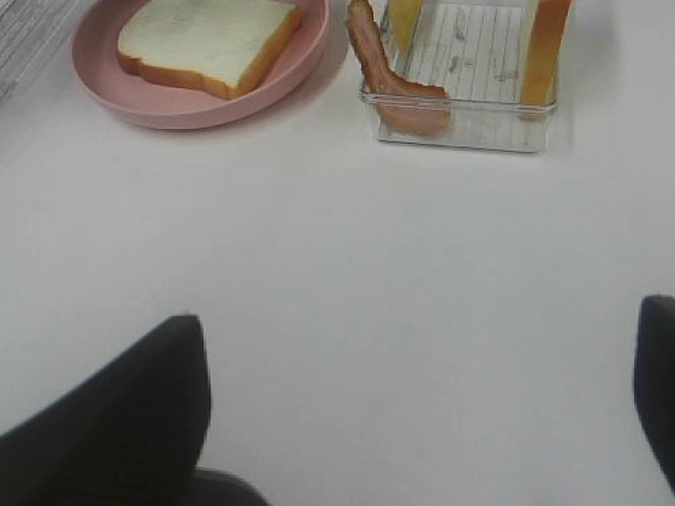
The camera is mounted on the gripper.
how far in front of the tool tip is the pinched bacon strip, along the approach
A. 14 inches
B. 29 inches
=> A
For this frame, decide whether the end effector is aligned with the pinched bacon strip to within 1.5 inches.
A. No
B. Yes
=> A
